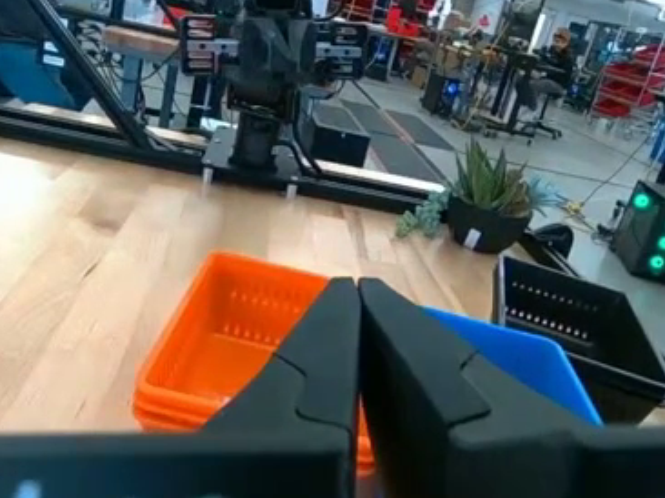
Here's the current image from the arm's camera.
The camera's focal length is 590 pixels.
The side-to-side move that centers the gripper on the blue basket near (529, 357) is 12.4 cm right.
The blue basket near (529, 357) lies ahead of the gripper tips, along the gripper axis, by 20.8 cm.
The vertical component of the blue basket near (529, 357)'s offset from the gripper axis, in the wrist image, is 15.4 cm down.
